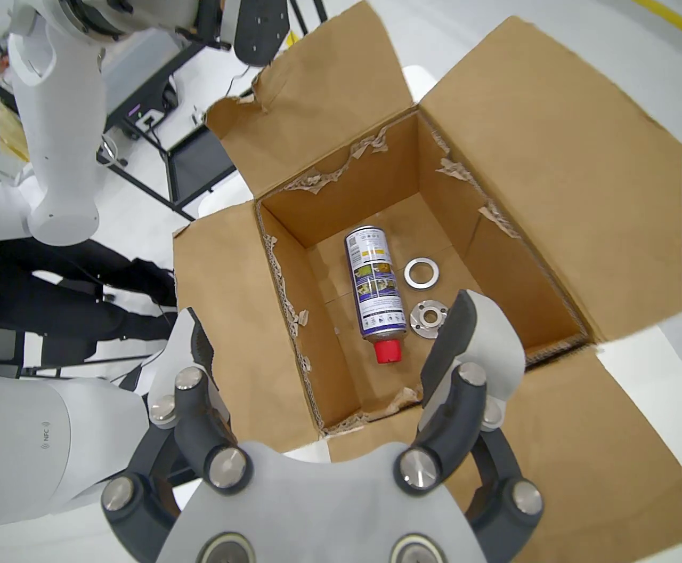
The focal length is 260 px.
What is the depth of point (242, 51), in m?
0.202
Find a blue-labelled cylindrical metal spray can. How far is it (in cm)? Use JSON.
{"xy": [378, 287], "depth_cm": 35.6}
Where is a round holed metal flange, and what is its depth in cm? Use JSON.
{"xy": [419, 324], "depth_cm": 37.4}
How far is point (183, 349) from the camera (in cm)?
9.0
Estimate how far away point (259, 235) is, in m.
0.325
